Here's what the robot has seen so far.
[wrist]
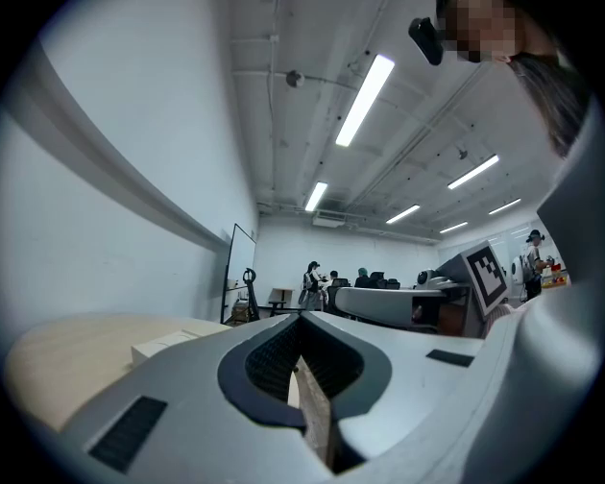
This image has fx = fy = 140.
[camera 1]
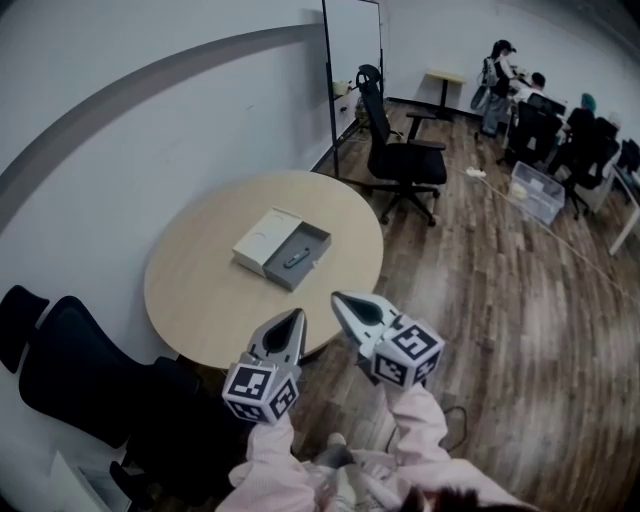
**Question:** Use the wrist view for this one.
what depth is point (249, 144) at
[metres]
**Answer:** Looks like 2.01 meters.

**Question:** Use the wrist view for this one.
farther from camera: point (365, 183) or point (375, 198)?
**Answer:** I'd go with point (375, 198).

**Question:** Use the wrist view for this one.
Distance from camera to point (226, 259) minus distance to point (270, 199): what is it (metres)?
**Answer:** -1.32 meters.

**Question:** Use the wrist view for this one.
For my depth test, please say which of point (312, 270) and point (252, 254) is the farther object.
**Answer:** My answer is point (312, 270).

